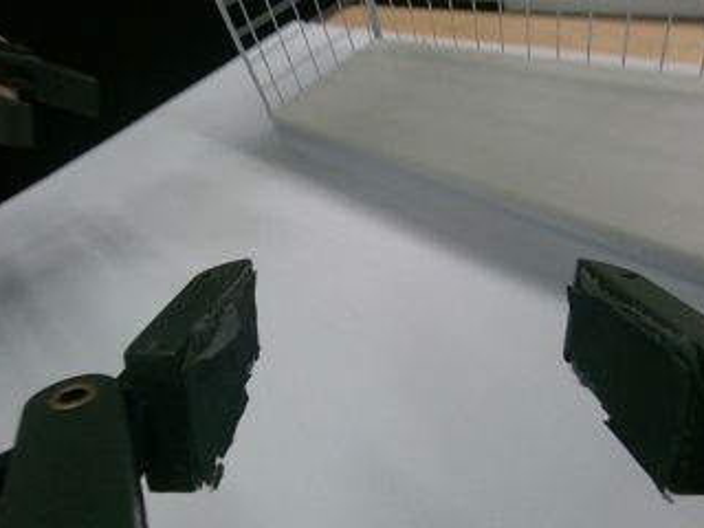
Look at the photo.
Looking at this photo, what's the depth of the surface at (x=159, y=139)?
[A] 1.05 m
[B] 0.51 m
[B]
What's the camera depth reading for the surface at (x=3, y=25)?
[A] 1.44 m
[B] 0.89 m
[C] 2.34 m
[B]
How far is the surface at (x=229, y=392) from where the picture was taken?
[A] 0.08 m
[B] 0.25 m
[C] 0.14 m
[A]
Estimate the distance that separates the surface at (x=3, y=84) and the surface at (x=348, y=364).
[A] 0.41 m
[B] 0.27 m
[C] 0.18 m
[B]
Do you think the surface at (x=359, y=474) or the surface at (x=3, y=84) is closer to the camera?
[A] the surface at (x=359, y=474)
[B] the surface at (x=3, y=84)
[A]
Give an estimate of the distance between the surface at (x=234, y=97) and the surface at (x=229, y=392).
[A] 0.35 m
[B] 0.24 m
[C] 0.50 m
[C]
